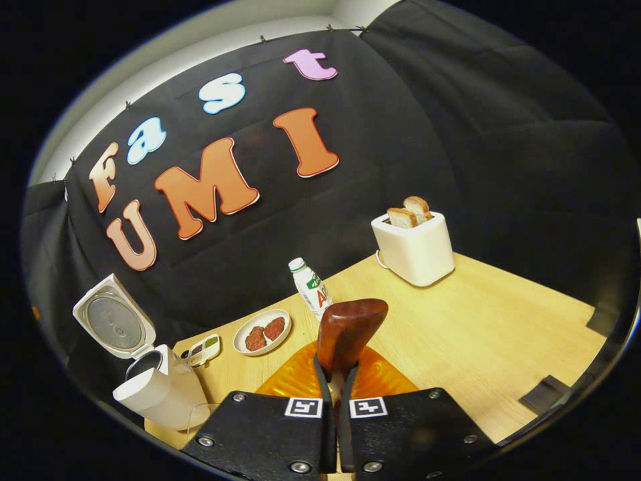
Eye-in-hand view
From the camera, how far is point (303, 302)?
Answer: approximately 633 mm
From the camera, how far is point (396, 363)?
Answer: approximately 273 mm
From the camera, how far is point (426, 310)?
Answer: approximately 355 mm
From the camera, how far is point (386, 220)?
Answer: approximately 519 mm
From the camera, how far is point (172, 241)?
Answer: approximately 703 mm
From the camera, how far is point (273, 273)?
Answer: approximately 779 mm
